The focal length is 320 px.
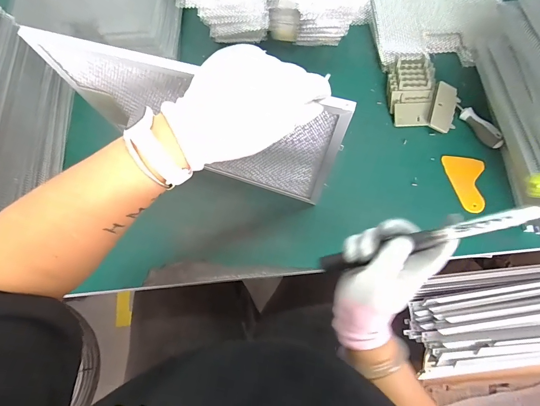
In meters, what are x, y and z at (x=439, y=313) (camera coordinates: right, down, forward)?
(0.339, 0.220, 0.636)

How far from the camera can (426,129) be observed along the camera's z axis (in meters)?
0.577

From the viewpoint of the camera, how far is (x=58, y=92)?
1.840 ft

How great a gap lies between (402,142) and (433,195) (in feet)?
0.353

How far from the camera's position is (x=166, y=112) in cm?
28.2

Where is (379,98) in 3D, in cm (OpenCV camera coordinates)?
(21.0, -20.0, 60.8)

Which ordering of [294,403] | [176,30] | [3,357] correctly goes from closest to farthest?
[3,357]
[294,403]
[176,30]

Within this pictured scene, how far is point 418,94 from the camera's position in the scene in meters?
0.579

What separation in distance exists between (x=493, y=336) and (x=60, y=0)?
3.604 ft

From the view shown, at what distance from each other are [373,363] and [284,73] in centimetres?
31.4

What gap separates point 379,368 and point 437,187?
1.081 ft

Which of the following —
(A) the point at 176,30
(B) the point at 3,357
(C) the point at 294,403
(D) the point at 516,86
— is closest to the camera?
(B) the point at 3,357

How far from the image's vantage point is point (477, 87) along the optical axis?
60.8 centimetres

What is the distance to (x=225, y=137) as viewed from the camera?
0.974ft

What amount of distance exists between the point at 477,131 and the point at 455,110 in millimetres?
55

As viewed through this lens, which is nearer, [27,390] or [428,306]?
[27,390]

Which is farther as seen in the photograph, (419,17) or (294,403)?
(419,17)

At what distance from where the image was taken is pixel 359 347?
344 millimetres

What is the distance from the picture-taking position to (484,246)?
1.873 ft

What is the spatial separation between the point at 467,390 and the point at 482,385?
0.041 metres

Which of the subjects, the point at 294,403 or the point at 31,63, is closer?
the point at 294,403

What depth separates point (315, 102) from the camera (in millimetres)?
290

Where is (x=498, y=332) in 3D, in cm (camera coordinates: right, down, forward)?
(49.4, 27.9, 68.8)
